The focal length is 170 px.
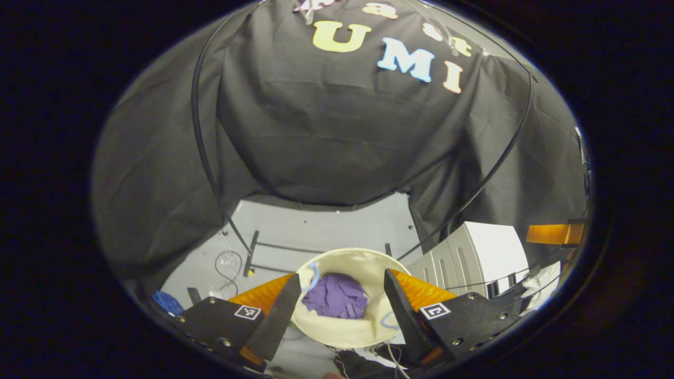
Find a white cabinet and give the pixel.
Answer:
[482, 252]

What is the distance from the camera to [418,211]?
133.4cm

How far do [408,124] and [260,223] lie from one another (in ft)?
3.877

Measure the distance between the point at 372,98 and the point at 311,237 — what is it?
100.5cm

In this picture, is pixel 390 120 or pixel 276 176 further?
pixel 276 176

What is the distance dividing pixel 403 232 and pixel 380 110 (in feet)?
3.199

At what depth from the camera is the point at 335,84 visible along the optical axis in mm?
684

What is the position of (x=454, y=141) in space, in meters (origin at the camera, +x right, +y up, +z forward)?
(0.804, 0.390, 0.894)

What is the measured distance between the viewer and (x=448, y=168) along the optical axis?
1.085m

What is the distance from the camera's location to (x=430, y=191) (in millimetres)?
1225

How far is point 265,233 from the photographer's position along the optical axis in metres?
1.003

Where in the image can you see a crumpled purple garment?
[335,296]

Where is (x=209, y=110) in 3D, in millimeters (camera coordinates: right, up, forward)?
(-693, 503, 611)

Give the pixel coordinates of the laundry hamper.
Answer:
(337,330)

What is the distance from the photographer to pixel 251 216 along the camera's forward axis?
1.076 metres

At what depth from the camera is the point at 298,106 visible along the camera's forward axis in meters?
0.765

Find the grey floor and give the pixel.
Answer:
(326, 231)

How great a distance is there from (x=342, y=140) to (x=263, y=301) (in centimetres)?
94.6

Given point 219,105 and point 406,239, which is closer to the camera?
point 219,105

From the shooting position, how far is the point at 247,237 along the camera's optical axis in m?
0.950
